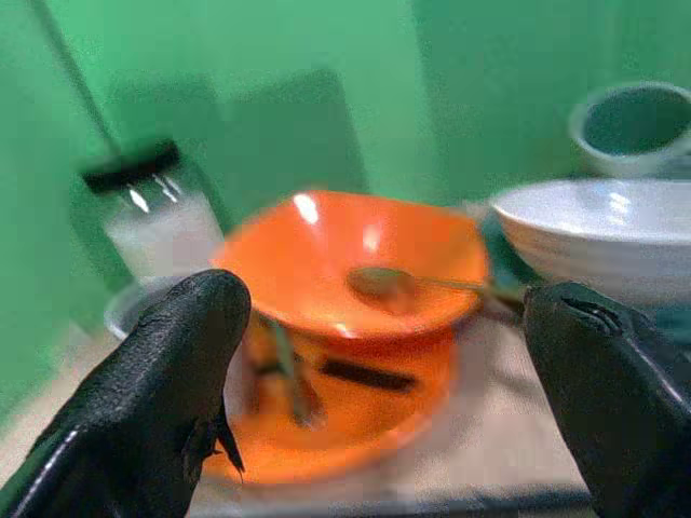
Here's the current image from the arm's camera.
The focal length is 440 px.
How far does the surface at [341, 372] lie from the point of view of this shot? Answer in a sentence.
The camera is 30.0 cm from the surface at [341, 372].
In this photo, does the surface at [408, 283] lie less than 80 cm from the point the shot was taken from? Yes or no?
yes
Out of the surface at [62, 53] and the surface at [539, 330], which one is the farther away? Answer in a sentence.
The surface at [62, 53] is further away.
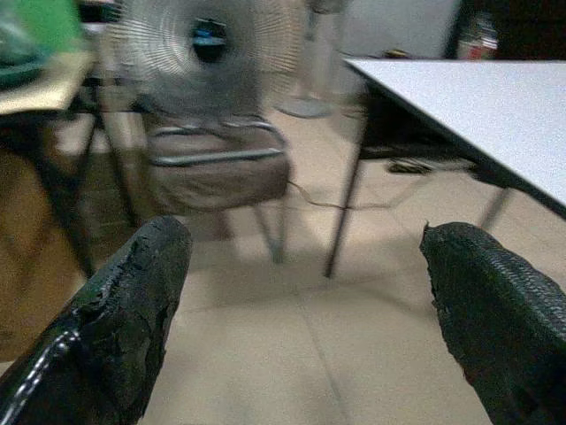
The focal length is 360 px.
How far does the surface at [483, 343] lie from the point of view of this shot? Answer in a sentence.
The camera is 7.4 cm from the surface at [483, 343].
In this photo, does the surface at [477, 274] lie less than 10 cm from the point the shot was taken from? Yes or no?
yes
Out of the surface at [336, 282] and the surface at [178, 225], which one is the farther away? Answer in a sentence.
The surface at [336, 282] is further away.
